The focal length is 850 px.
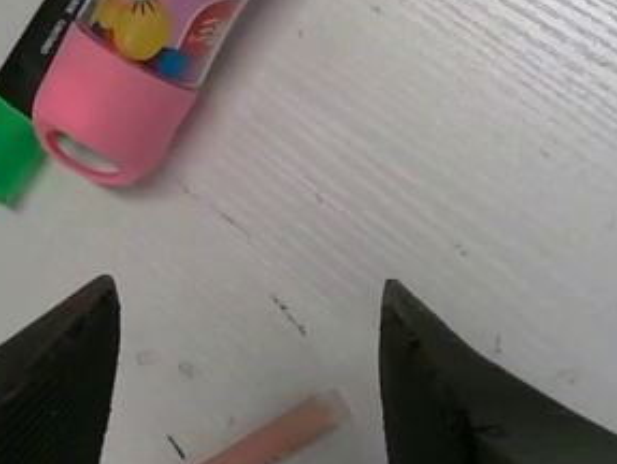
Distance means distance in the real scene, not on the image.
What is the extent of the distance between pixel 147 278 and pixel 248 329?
0.127 ft

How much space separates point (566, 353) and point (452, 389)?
0.167 m

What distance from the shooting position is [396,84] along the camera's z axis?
0.258m

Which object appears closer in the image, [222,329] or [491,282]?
[491,282]

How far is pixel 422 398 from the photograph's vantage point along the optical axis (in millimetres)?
103

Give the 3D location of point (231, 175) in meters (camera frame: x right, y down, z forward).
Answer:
(-0.025, -0.019, 0.273)

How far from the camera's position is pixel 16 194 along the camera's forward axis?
0.956 ft

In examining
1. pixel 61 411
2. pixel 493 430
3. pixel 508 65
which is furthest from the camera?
pixel 508 65

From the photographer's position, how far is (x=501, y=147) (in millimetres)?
252

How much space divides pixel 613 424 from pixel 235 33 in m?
0.166

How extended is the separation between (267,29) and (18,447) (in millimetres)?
195

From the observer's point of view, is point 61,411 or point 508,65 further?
point 508,65

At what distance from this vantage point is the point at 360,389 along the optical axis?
0.268 metres

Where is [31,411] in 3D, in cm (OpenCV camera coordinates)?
(-3.2, 2.1, 9.8)

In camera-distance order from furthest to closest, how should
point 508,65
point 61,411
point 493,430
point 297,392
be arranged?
point 297,392
point 508,65
point 61,411
point 493,430

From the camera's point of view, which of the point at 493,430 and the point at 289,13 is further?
the point at 289,13

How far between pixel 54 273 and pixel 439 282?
0.433ft

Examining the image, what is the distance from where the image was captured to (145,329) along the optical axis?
0.933ft

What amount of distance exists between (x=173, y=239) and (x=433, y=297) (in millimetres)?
87

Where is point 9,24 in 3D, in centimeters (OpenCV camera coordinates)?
(-10.4, -7.2, 28.7)

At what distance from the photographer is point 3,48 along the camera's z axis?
0.288 m

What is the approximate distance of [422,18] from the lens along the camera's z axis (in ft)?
0.834

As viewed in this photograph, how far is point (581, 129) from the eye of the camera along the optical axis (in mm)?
246
